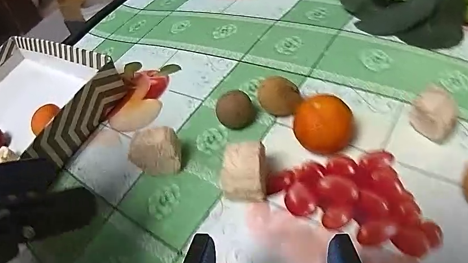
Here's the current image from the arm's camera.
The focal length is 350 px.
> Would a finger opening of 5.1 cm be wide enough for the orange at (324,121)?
Yes.
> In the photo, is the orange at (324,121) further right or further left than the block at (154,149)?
Right.
